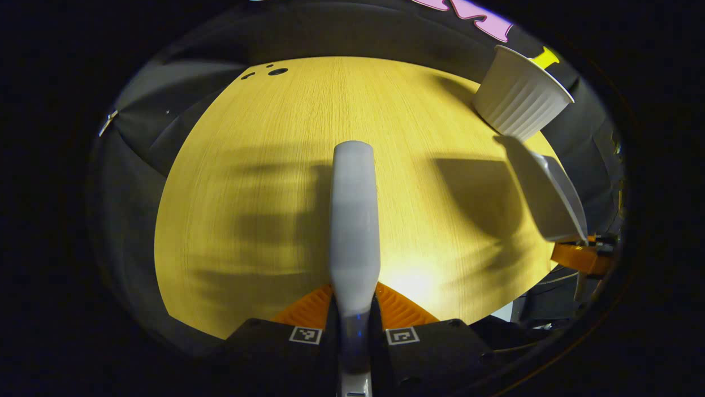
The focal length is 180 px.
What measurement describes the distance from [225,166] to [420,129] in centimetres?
28.9

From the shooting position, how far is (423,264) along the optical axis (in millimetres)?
173

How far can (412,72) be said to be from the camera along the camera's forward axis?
1.114 feet

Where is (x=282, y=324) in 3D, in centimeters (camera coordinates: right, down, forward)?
(-3.6, 7.2, 6.5)

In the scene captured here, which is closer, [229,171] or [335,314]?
[335,314]

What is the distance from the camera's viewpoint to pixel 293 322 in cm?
7.6

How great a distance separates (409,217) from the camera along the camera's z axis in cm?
19.2

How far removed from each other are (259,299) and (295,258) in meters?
0.072

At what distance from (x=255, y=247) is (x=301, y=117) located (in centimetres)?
20.9

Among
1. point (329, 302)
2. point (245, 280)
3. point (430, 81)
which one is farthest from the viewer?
point (430, 81)

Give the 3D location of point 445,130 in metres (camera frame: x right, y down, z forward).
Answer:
(0.152, -0.127, 0.249)

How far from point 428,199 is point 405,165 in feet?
0.186

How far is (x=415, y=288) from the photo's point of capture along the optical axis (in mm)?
164

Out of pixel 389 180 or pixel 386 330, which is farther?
pixel 389 180

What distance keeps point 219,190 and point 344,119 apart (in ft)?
0.671

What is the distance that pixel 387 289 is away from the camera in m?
0.118

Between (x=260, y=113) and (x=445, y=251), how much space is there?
1.148 ft

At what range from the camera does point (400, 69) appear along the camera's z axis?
1.116 ft

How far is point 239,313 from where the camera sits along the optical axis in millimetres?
137

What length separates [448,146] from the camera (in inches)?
9.31

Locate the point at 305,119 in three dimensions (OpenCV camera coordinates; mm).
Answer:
(-70, -132, 235)

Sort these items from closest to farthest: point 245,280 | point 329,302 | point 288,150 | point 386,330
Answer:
point 386,330 < point 329,302 < point 245,280 < point 288,150
